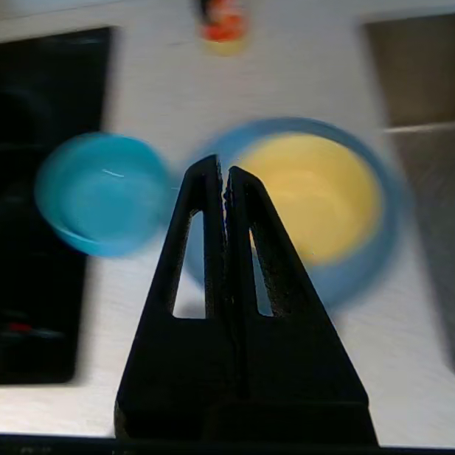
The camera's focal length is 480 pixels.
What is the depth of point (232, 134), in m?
0.456
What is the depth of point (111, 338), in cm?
40.5
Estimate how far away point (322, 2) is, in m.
0.580
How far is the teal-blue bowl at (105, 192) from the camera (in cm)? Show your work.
Physical size ≈ 11.7 cm
Edge pixels: (55, 231), (158, 154)
Size in the image = √((158 - 55)² + (231 - 154)²) = 129 px
Depth = focal length × physical size / size in the image = 480 × 11.7 / 129 = 43.5 cm
